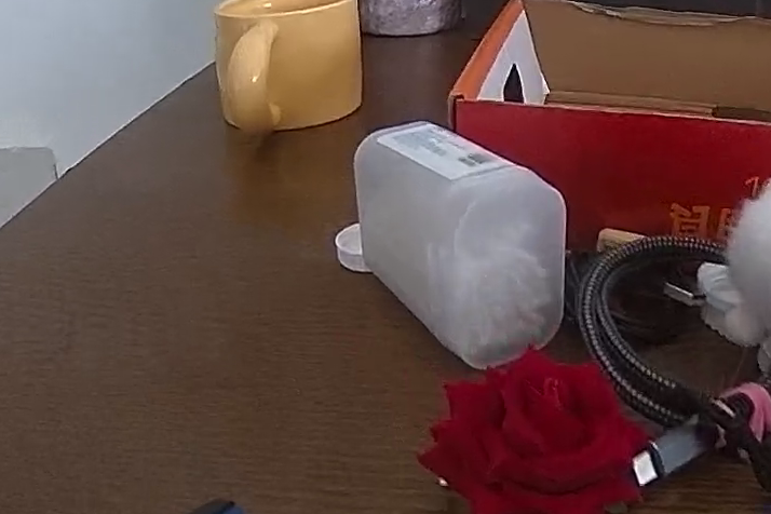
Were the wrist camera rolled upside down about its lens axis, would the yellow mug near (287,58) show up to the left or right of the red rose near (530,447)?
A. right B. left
A
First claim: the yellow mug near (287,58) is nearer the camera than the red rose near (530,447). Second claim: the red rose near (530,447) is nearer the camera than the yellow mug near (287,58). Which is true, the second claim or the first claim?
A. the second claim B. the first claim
A
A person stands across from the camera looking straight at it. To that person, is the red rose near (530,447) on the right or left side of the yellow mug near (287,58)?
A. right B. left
B
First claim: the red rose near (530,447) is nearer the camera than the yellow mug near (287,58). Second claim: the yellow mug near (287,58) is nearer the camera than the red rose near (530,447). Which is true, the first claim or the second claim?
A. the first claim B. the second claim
A
